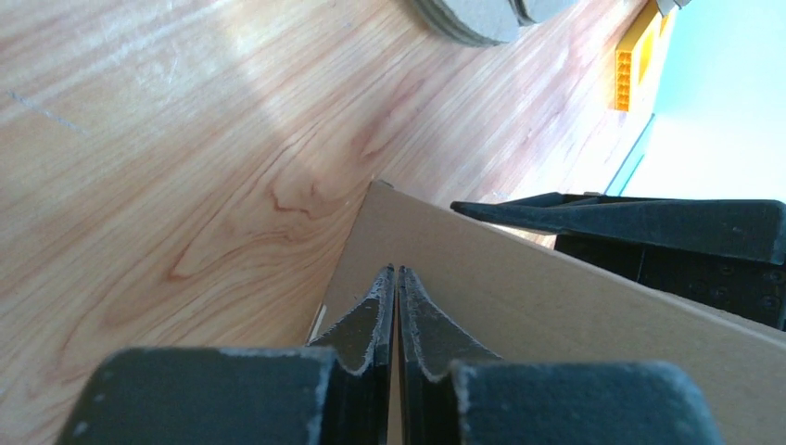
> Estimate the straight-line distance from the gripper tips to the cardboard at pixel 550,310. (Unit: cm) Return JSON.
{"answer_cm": 5.6}
